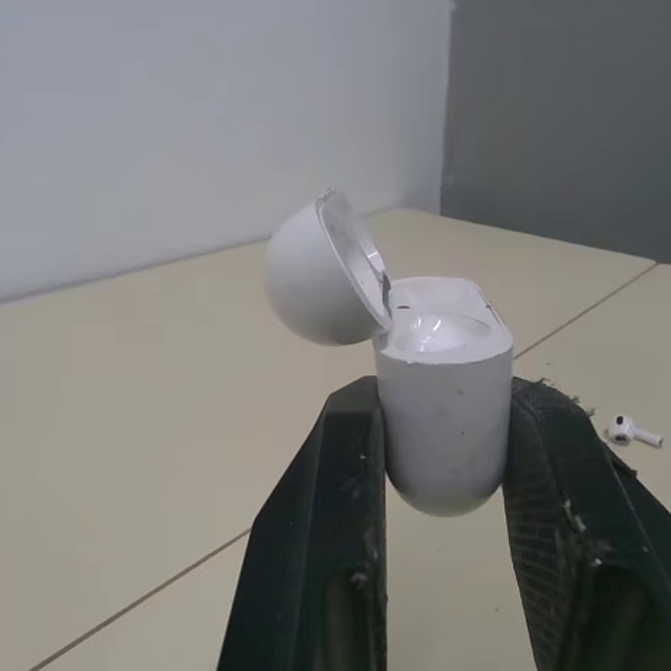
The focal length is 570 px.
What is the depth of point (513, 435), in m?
0.084
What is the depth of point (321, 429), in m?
0.075
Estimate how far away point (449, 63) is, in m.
0.853
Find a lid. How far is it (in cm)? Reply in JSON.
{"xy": [328, 286], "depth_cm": 7.7}
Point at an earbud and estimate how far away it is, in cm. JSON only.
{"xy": [621, 431], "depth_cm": 32.2}
